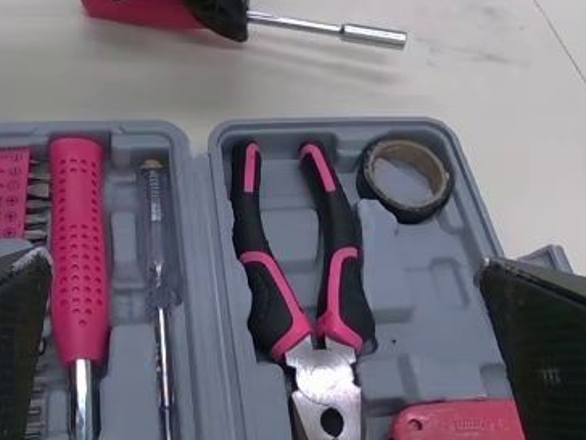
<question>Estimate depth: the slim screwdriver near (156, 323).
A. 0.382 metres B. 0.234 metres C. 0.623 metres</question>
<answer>B</answer>
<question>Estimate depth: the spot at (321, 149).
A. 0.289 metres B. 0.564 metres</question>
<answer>A</answer>
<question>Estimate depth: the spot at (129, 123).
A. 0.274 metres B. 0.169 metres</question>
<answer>A</answer>
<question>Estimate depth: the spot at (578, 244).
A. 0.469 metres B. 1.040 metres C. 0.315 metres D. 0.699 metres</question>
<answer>C</answer>
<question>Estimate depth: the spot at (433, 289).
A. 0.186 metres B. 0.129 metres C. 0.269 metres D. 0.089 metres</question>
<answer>C</answer>
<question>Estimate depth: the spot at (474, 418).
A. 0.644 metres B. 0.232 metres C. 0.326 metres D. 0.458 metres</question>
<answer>B</answer>
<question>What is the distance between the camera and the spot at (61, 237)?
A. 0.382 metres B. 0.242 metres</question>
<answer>B</answer>
